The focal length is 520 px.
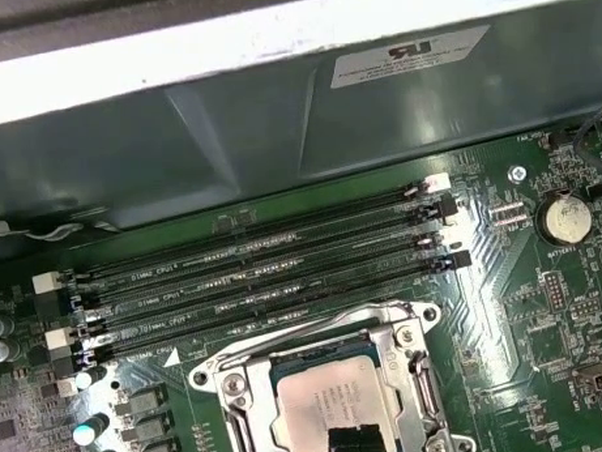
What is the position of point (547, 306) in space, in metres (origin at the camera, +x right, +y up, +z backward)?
(0.103, -0.034, -0.210)

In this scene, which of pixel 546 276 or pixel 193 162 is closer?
pixel 193 162

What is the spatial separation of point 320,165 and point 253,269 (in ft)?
0.165

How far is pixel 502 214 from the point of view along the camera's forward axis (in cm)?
21.3

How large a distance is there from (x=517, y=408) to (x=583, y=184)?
98mm

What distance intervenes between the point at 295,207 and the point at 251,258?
0.027m

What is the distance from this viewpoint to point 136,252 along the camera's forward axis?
0.204m

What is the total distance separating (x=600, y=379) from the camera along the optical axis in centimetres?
19.6

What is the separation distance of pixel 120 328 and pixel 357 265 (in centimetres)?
9.4

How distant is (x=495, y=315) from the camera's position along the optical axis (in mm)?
209

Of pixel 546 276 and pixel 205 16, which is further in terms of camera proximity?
pixel 546 276

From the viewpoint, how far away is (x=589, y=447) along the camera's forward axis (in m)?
0.205

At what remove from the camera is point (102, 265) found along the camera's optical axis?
19.9 cm

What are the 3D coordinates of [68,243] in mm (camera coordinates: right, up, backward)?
(-88, -7, -201)

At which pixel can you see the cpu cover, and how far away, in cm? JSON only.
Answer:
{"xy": [423, 386], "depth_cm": 19.8}

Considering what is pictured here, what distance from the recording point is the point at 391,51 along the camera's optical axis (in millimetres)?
98

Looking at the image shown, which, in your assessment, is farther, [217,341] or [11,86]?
[217,341]

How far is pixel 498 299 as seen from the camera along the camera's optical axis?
20.9cm
